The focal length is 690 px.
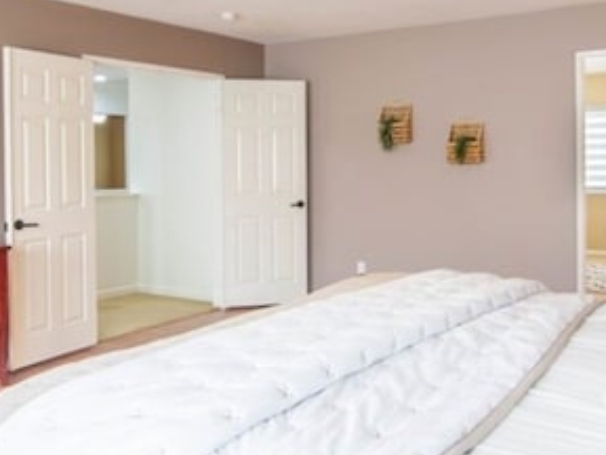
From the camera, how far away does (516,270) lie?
5.57 m

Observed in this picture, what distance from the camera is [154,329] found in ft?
17.8

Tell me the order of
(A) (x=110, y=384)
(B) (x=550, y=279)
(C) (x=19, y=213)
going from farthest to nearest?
(B) (x=550, y=279), (C) (x=19, y=213), (A) (x=110, y=384)

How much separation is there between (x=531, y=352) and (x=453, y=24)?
413 cm

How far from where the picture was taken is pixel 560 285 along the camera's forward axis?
5380 millimetres

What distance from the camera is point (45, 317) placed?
4.45 m

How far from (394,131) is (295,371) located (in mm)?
4434

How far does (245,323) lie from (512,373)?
0.84 metres

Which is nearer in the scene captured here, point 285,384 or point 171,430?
point 171,430

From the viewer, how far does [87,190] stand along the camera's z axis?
475 cm

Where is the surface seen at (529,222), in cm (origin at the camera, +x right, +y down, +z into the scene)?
(173, -6, 548)

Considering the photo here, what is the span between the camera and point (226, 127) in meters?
5.86

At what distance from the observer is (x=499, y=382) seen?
1.79 metres

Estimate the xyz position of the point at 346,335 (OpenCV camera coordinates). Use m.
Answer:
(0.12, 0.30, 2.03)

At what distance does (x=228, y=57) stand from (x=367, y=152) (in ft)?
4.90

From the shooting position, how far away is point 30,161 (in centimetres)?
429

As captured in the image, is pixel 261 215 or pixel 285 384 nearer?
pixel 285 384

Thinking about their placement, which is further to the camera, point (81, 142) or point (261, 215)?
point (261, 215)

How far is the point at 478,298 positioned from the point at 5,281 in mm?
2641

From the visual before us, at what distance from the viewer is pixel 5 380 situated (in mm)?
3943

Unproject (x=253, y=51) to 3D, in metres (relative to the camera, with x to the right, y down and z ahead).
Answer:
(-0.47, -1.65, 6.34)

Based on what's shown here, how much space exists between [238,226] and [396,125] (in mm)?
1603

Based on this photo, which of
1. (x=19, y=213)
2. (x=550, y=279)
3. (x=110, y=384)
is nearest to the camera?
(x=110, y=384)
